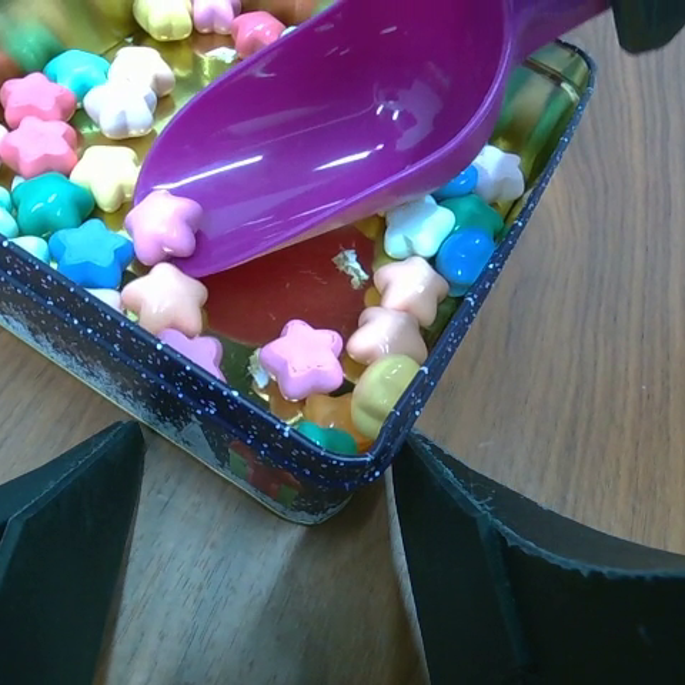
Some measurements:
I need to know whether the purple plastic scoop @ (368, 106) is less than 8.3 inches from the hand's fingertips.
yes
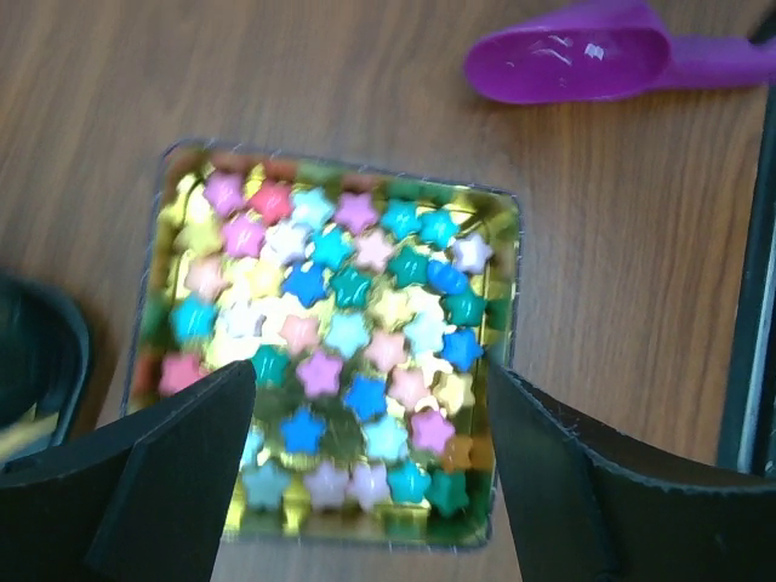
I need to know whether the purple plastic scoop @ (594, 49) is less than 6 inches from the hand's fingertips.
no
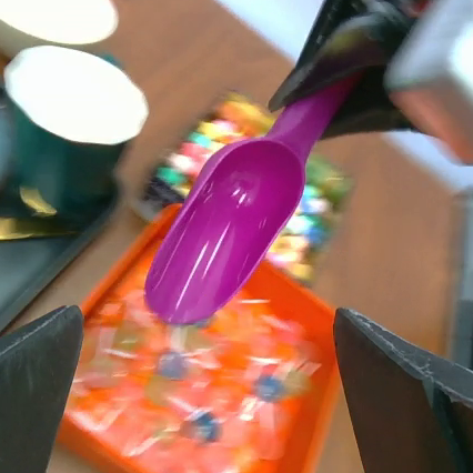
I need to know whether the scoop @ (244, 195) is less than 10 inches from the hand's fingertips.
yes
